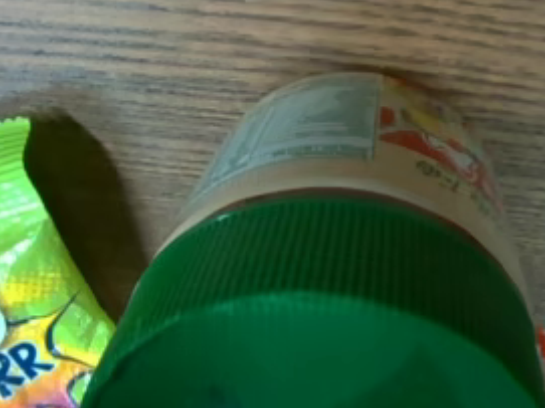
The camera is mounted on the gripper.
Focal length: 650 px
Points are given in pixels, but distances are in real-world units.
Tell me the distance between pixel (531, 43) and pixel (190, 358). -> 10.1 centimeters
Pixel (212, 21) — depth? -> 14.6 centimeters
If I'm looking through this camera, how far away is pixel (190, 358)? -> 7.9 centimeters
